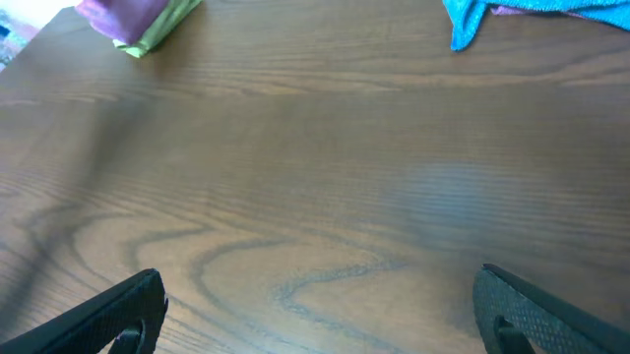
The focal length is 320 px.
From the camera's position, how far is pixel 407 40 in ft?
1.22

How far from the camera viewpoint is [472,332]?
0.21 m

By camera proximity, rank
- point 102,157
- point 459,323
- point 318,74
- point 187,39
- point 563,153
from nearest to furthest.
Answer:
point 459,323
point 563,153
point 318,74
point 102,157
point 187,39

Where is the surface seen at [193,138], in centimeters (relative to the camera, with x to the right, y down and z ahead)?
(-15.1, -4.8, 40.5)

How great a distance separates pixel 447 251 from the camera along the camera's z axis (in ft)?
0.80

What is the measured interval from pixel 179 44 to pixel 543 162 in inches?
21.51

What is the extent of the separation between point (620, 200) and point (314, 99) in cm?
28.1

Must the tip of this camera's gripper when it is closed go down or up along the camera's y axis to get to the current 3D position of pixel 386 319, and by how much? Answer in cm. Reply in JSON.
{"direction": "down", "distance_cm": 7.0}

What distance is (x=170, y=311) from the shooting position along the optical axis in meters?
0.29

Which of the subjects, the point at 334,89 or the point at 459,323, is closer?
the point at 459,323

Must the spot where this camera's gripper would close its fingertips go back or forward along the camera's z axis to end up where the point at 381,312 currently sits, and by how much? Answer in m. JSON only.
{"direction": "forward", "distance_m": 0.141}

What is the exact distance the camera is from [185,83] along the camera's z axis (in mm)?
476

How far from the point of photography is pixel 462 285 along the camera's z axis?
0.23m

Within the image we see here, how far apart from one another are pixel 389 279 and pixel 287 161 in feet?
0.51

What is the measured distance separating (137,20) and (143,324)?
0.59 metres

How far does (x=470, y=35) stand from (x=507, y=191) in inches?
6.85

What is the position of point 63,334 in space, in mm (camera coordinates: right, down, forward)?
(-50, 32, 63)

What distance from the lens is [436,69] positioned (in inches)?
13.19

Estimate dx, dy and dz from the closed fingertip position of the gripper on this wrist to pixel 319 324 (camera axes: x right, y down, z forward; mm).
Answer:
(6, 80, 151)

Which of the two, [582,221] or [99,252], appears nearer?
[582,221]

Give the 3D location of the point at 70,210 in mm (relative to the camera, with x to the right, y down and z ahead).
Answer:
(-315, 46, 412)

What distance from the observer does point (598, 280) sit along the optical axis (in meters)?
0.20

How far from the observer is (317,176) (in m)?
0.32

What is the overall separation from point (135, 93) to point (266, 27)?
0.23 metres

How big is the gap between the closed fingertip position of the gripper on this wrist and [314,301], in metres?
0.17

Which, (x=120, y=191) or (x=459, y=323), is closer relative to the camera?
(x=459, y=323)

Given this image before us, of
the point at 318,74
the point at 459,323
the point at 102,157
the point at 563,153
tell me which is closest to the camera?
the point at 459,323
